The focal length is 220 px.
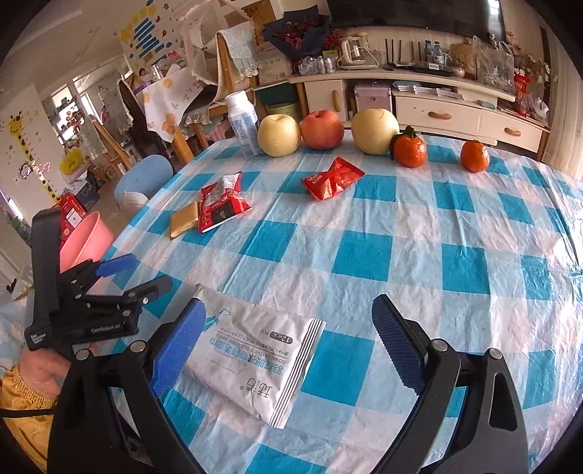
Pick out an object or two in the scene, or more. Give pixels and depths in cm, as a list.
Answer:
- white wipes packet [255, 361]: 15.9 cm
- checked tablecloth [401, 233]: 22.0 cm

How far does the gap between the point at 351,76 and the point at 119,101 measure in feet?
4.818

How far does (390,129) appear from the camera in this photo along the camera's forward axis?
28.5cm

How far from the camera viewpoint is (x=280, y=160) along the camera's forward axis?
1.283ft

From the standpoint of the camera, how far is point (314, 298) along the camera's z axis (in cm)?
20.0

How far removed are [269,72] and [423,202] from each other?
5.089 ft

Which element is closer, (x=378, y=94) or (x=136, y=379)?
(x=136, y=379)

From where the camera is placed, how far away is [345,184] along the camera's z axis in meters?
0.284

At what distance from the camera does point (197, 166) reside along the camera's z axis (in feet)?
1.564

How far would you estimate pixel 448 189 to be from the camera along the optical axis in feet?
0.796

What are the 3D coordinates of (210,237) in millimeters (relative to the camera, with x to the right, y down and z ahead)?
(-106, -1, 293)

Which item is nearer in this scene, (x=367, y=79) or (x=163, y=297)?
(x=163, y=297)

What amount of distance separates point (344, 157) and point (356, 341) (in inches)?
11.30

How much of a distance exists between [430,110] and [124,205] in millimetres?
1493

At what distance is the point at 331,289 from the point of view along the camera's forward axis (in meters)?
0.202

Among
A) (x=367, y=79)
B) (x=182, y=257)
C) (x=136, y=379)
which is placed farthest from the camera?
(x=367, y=79)

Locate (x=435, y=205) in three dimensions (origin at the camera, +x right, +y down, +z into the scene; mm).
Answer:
(183, -40, 232)

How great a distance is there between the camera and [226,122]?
5.861 ft
